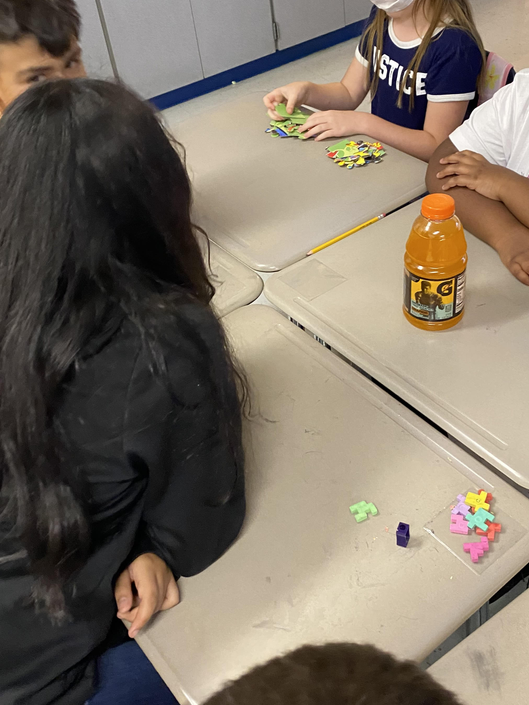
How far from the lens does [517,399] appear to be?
1124mm

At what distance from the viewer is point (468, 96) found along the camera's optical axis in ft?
5.93

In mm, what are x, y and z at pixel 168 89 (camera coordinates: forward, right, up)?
(3577, -479, 1318)

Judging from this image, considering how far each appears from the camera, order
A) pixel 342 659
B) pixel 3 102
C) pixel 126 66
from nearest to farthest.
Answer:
pixel 342 659 < pixel 3 102 < pixel 126 66

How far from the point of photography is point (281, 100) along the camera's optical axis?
1953 millimetres

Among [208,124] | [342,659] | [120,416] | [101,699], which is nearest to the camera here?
[342,659]

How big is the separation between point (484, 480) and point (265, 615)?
36cm

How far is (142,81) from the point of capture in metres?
3.48

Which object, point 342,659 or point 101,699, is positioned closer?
point 342,659

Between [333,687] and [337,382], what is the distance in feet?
2.48

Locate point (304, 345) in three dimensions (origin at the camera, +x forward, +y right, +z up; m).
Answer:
(1.31, 0.07, 0.01)

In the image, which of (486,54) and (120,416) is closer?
(120,416)

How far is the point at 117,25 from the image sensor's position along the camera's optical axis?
3.26 metres

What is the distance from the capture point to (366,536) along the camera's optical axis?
100 centimetres

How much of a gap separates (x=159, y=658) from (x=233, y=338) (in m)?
0.59

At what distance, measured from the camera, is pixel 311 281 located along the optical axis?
140 centimetres

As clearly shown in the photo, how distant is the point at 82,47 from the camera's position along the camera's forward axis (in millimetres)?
2895

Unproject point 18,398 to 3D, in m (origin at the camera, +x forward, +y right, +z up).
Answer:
(0.79, -0.26, -0.05)

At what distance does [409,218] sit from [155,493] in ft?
2.89

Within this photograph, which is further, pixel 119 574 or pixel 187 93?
pixel 187 93

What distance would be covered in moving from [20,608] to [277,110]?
4.80 feet

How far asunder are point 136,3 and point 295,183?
2088 mm

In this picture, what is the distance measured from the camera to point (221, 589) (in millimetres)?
980
